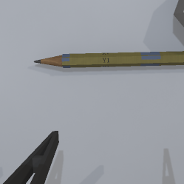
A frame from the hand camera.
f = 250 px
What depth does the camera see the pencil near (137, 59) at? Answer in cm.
13.9
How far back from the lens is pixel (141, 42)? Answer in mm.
145
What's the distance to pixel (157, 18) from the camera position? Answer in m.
0.141
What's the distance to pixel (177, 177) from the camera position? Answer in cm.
16.4
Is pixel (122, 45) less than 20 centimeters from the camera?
Yes.
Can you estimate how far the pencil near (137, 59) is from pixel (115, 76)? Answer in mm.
18
